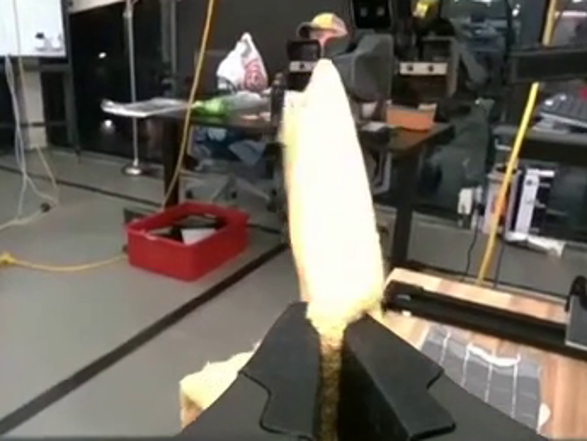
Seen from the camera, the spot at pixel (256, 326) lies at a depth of 2435 mm.
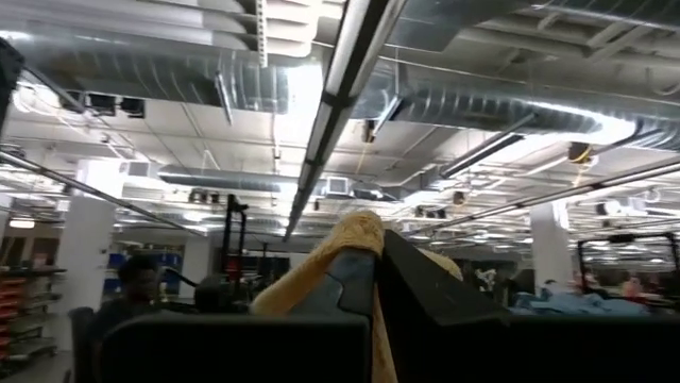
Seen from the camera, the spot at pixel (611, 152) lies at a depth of 3754 mm.
